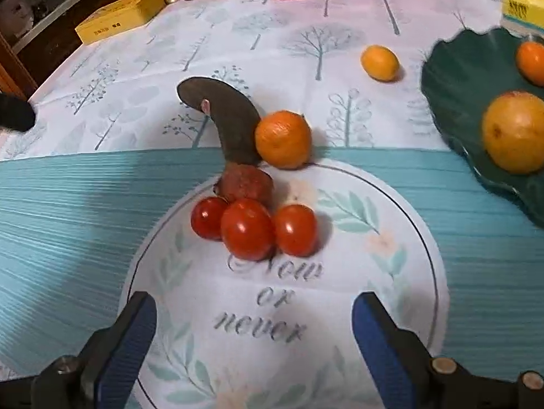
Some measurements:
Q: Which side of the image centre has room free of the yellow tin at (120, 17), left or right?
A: right
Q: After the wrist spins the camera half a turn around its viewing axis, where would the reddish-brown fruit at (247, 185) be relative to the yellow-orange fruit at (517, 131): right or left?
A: right
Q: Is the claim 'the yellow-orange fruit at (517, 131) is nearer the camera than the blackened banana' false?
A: no
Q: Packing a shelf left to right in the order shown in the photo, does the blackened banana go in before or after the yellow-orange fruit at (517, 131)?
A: before
